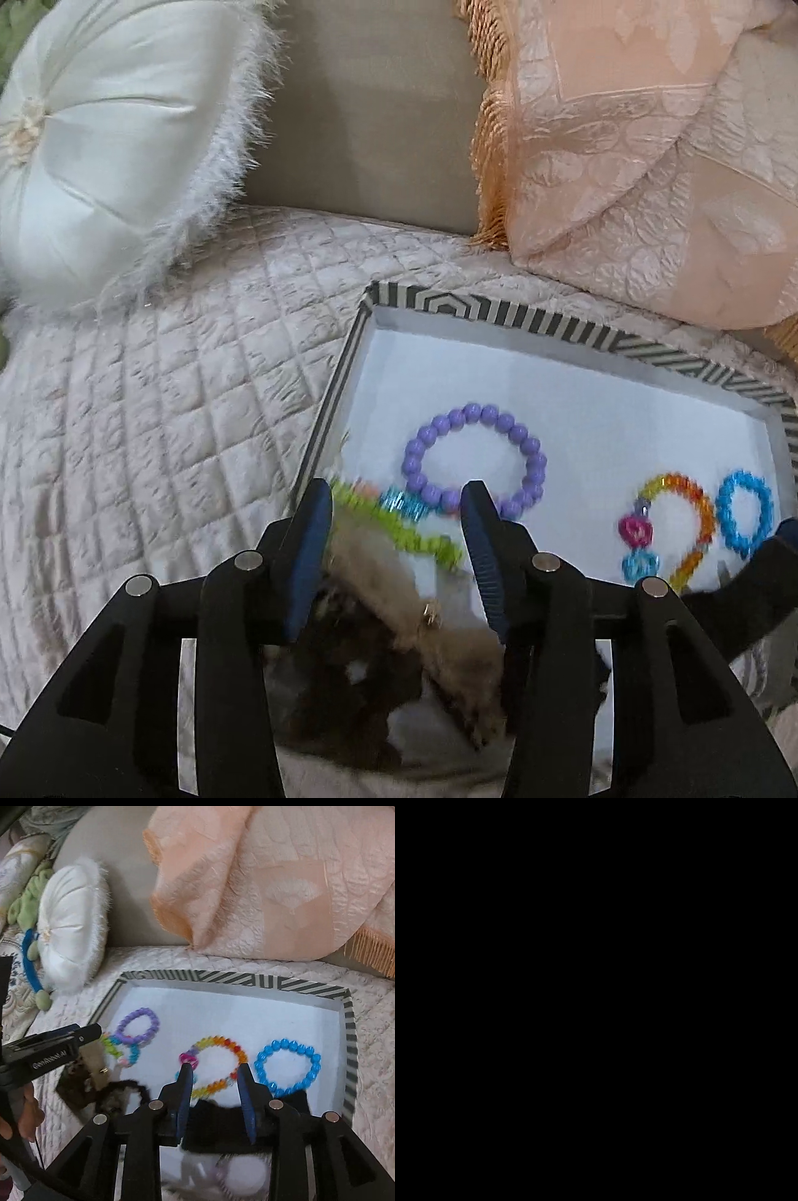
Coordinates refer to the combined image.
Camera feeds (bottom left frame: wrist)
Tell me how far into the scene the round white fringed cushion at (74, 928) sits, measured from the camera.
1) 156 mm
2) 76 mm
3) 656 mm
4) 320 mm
4
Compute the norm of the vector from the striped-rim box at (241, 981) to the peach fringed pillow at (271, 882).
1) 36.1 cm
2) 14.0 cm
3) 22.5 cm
2
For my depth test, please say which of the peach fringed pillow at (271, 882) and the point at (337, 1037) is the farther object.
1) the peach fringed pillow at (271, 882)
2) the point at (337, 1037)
1
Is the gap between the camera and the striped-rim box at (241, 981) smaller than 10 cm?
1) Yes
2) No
2
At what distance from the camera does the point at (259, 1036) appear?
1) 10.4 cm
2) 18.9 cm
2
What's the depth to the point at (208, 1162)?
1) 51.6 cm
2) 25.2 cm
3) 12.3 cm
3
